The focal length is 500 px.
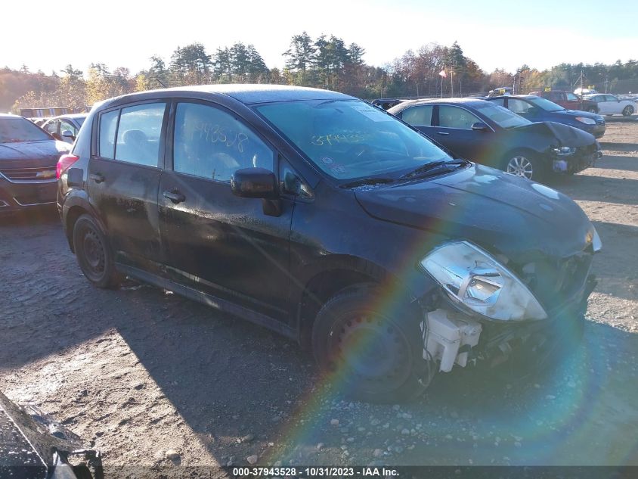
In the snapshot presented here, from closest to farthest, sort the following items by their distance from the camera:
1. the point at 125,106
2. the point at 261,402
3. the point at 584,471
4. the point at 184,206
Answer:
the point at 584,471 < the point at 261,402 < the point at 184,206 < the point at 125,106

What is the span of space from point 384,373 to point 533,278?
0.97m

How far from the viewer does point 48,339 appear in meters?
4.05

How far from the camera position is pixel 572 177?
34.1 feet

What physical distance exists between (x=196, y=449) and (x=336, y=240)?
1.36 meters

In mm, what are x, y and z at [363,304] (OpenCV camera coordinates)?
(247, 363, 2818)

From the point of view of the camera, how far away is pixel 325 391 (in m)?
3.15

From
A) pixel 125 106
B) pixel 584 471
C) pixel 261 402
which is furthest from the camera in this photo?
pixel 125 106

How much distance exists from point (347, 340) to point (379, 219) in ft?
2.45

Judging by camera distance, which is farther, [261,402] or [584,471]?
[261,402]

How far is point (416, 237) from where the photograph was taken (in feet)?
8.83

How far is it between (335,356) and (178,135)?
206 cm

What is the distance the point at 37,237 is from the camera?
7171mm

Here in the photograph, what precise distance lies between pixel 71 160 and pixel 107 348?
2.09 meters

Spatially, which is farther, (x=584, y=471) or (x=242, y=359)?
(x=242, y=359)

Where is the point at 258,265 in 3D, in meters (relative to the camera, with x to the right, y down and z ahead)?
(-0.39, 0.17, 3.31)

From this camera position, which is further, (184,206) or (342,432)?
(184,206)

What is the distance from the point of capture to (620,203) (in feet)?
25.7

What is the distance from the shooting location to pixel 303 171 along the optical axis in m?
3.11

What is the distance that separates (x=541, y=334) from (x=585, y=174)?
9480 mm

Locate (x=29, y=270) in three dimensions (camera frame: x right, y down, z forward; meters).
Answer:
(-3.29, 0.35, 5.73)

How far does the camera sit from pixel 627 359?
3.37 metres

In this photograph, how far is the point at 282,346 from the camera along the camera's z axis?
3744mm
